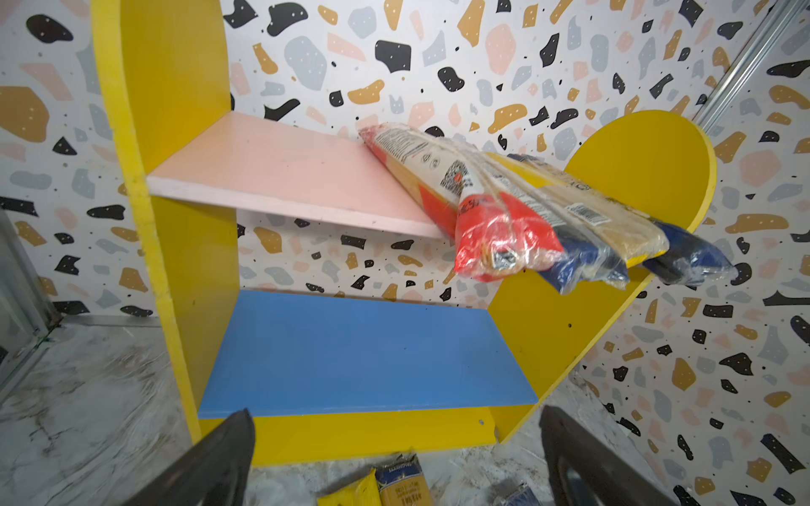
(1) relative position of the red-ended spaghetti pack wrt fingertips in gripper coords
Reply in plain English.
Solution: 7.4 centimetres to the right, 1.8 centimetres up and 11.6 centimetres forward in the hand's frame.
